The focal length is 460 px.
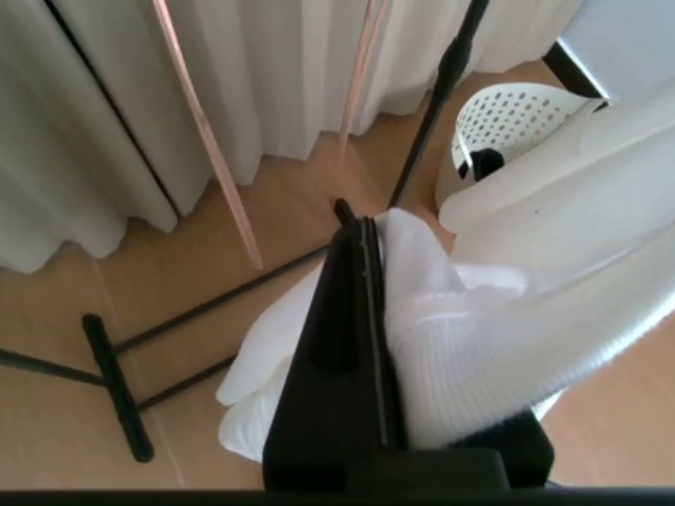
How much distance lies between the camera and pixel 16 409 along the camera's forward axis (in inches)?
46.23

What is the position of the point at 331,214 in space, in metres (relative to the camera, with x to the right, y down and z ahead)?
(-0.018, -0.119, 1.412)

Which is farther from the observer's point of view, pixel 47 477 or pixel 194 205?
pixel 194 205

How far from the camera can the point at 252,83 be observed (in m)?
1.14

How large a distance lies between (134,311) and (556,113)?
129.2 cm

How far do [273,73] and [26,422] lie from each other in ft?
3.50

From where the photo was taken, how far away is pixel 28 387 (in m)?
1.19

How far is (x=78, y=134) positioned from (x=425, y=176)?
0.97 m

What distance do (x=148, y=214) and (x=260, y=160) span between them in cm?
38.8

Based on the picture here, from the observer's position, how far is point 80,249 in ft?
4.32

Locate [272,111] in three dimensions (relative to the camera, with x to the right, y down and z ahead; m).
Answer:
(-0.173, -0.376, 1.227)

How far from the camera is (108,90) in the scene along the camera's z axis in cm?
83.2

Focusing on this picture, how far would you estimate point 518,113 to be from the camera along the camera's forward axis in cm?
132.4

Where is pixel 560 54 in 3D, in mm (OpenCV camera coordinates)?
(793, -708, 1613)

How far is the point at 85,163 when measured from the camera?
1048 mm

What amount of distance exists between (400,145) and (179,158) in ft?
2.34

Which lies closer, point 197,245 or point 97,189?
point 97,189

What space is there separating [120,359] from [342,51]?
990 mm

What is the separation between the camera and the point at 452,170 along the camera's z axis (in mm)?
1201

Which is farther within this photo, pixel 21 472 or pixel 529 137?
pixel 529 137

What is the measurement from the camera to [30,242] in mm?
1174
